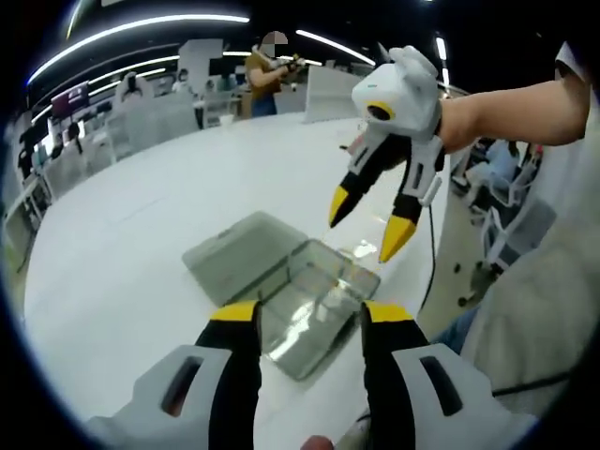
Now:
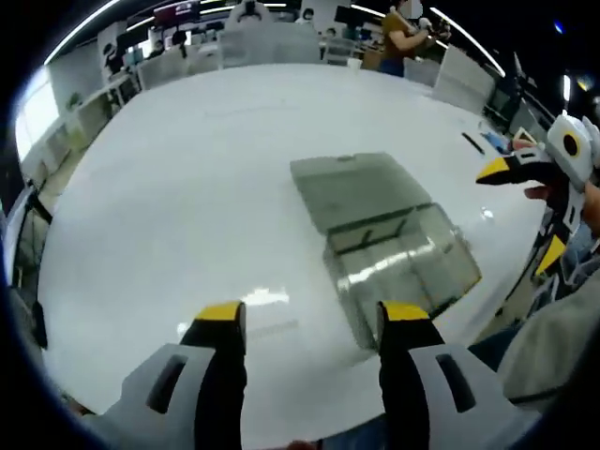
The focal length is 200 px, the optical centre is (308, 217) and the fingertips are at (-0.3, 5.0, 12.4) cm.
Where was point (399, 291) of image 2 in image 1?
[311, 324]
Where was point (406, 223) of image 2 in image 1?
[290, 269]
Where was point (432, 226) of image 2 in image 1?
[318, 259]
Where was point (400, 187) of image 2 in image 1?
[279, 238]
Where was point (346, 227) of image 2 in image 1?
[240, 294]
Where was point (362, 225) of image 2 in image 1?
[250, 288]
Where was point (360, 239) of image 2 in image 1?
[257, 298]
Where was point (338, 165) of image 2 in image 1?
[221, 241]
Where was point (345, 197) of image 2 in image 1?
[235, 266]
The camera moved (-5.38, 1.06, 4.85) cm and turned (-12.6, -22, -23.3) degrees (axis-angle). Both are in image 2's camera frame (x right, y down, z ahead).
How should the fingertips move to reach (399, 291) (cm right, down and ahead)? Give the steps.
Match in image 1: (311, 324)
Lens distortion: too large to triangulate
Estimated depth ≈ 19.6 cm
Right of the camera ≈ 10.2 cm
Down from the camera ≈ 8.2 cm
Offset = (right, down, depth) - fingertips = (10.2, 8.2, 19.6) - (-0.3, 5.0, 12.4) = (10.5, 3.2, 7.2) cm
If I closed now, would that point be between the fingertips? no
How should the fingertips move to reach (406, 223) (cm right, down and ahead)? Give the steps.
Match in image 1: (290, 269)
Lens distortion: too large to triangulate
Estimated depth ≈ 22.1 cm
Right of the camera ≈ 11.8 cm
Down from the camera ≈ 0.7 cm
Offset = (right, down, depth) - fingertips = (11.8, 0.7, 22.1) - (-0.3, 5.0, 12.4) = (12.1, -4.3, 9.7) cm
If I closed now, would that point be between the fingertips? no
